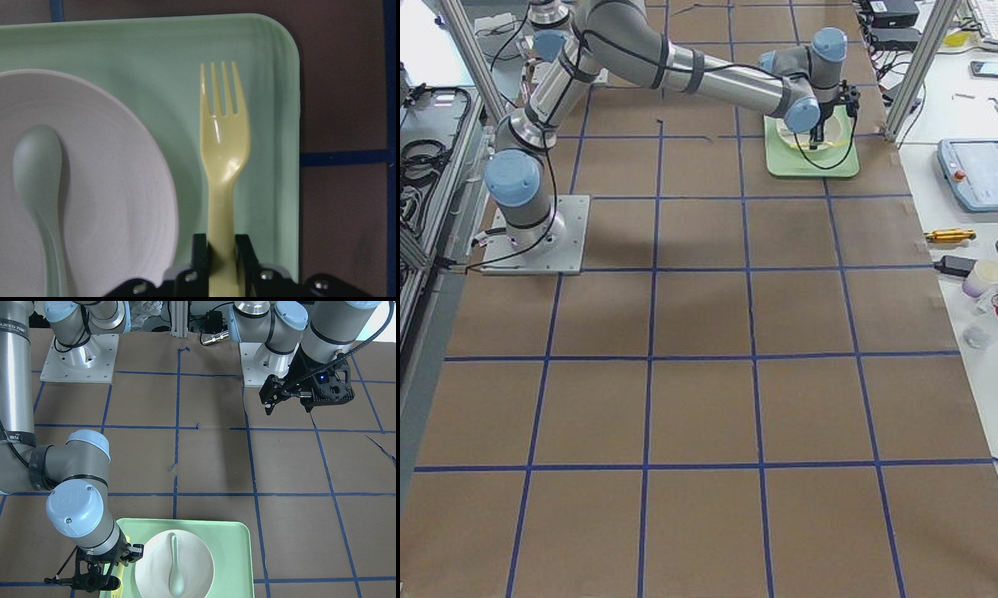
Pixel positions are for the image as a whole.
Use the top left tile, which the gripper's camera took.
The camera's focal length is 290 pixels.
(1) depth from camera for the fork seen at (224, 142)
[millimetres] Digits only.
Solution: 163
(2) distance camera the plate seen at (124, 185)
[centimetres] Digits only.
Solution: 21.0
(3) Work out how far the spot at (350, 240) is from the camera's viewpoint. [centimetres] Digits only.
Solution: 20.7
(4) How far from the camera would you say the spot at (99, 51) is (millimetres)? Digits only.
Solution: 210
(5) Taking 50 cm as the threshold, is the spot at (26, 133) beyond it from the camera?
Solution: No.
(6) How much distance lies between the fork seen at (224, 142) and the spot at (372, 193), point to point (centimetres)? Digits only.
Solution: 12.2
